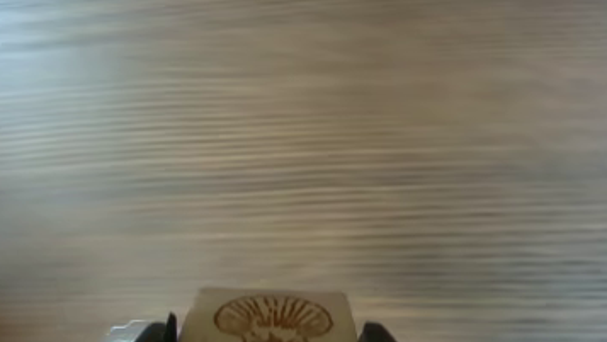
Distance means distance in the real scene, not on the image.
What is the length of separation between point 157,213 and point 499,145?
4.25 inches

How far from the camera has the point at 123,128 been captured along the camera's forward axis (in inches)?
6.72

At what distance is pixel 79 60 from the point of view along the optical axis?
16.6 cm

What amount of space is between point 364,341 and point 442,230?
0.304ft

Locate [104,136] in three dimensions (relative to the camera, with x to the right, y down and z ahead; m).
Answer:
(-0.063, -0.011, 0.172)

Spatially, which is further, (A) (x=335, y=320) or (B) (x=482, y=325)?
(B) (x=482, y=325)

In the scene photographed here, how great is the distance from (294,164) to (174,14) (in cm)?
5.8

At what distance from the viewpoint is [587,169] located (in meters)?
0.168

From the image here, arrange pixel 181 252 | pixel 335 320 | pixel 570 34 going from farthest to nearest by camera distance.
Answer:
pixel 181 252 > pixel 570 34 > pixel 335 320

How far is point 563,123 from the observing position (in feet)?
0.543

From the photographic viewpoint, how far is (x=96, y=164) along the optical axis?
174 mm

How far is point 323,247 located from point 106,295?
0.076m

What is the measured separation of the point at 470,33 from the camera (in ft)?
0.525

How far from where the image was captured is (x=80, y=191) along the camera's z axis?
0.579ft

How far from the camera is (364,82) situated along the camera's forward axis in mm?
165

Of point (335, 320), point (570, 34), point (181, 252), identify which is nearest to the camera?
point (335, 320)

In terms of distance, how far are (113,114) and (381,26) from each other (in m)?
0.087

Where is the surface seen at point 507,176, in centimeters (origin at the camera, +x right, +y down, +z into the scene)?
(6.1, 0.1, 17.0)

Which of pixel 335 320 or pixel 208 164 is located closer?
pixel 335 320

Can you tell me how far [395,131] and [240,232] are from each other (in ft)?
0.190

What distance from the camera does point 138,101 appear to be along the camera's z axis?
168mm

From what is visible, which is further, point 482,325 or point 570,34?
point 482,325

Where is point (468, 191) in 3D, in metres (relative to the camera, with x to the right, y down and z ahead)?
(0.050, 0.006, 0.172)
